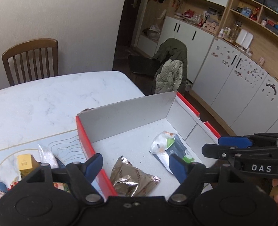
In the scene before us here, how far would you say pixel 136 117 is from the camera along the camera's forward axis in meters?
0.381

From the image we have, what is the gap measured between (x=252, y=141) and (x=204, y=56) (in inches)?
76.01

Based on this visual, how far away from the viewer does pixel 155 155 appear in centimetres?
35.5

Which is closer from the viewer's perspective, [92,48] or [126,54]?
[92,48]

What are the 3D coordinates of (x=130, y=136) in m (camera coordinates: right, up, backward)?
(-0.021, -0.063, -0.387)

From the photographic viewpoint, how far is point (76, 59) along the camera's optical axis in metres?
1.153

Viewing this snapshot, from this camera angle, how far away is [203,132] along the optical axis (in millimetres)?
352

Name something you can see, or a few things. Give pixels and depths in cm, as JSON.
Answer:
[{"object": "white-and-green packet", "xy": [163, 145], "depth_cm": 34.7}, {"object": "pale blue placemat", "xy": [61, 143], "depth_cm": 32.3}, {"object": "shoebox", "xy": [90, 148], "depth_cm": 21.9}, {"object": "white bag", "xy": [46, 156], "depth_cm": 25.6}, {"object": "crumpled bronze foil packet", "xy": [131, 181], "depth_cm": 25.3}, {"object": "yellow carton", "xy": [25, 162], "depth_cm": 19.4}]

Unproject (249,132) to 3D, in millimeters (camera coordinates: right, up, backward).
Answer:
(1359, -211, -1400)

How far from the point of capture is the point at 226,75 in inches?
60.66

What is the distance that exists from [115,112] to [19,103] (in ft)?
1.180

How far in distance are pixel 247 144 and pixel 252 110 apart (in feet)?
5.469

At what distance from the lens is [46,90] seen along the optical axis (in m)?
0.442

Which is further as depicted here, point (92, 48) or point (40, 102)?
point (92, 48)

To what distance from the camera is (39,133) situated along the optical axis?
322 millimetres

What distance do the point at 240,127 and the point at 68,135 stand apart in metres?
1.874

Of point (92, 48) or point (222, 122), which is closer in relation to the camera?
point (92, 48)

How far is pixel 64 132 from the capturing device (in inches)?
13.70
